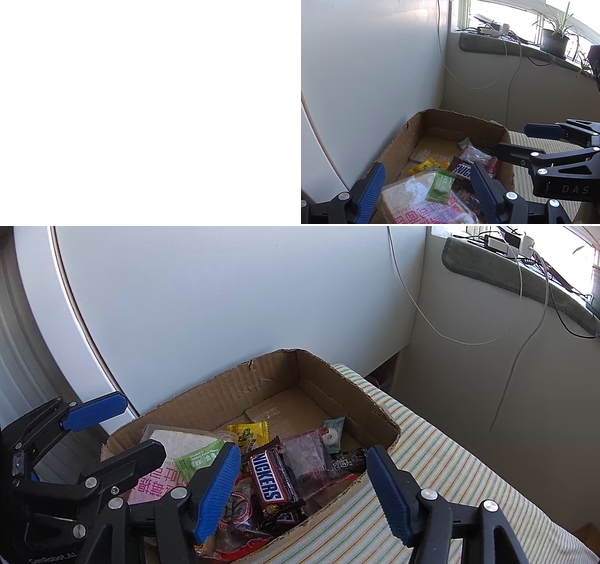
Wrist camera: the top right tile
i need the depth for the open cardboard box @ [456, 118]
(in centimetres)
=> Close to 29 cm.
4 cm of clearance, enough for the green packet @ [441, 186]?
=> Yes.
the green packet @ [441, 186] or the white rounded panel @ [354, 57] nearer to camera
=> The white rounded panel, I think.
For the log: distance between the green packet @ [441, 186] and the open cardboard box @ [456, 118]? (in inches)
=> roughly 6 in
